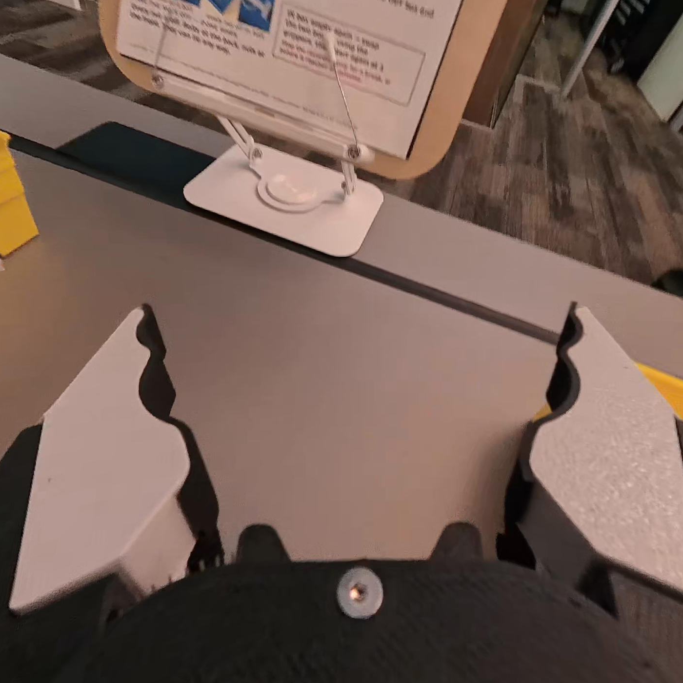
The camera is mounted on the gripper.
Input: depth from camera for the table at <353, 383>
Output: Its depth is about 0.365m.
Input: The point at <622, 218>: how much farther than the point at <335, 42>?
Output: The point at <622, 218> sits 1.698m further back.
Input: Depth of the point at <252, 26> from the viewer?
Output: Approximately 0.323m.
Input: What is the depth value of the point at <131, 334>?
Output: Looks like 0.107m.
Input: depth of the point at <453, 173>
Output: I'd say 2.025m.
Input: How much is the distance from the point at <131, 334> to the table at <353, 383>?
Output: Estimated: 0.269m.
Input: How far from the camera would you say the point at <602, 177> is?
Output: Close to 2.264m.
